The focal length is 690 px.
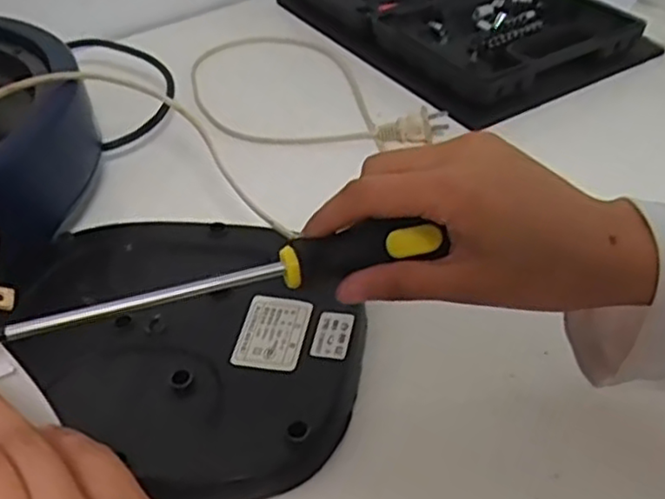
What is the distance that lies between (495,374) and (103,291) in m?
0.232

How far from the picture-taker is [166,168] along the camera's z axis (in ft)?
1.790

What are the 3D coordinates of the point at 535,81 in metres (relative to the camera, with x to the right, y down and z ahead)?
(0.171, -0.142, 0.569)

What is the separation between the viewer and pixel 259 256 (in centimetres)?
43.6

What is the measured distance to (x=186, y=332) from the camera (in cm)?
38.6

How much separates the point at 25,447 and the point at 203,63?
1.605 ft

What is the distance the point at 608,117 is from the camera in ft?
1.975

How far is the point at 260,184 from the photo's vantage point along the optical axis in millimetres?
547

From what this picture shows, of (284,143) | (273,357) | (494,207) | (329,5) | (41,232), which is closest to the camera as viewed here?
(494,207)

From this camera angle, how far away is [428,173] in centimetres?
27.2

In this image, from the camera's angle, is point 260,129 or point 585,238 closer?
point 585,238

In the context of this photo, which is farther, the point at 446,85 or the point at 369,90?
the point at 369,90

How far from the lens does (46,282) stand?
0.422 metres

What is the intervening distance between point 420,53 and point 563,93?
0.130 m

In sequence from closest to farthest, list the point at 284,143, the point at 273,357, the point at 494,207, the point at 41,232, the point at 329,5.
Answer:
the point at 494,207 < the point at 273,357 < the point at 41,232 < the point at 284,143 < the point at 329,5

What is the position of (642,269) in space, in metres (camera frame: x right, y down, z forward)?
(0.129, 0.008, 0.281)

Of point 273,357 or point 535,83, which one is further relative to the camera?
point 535,83

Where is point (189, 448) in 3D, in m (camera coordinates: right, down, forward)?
(-0.068, 0.095, 0.339)

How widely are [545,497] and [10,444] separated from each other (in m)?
0.278

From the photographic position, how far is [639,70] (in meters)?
0.616

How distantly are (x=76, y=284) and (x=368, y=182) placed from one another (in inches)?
8.65

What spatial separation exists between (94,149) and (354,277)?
0.949 ft

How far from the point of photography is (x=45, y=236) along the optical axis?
0.446 m
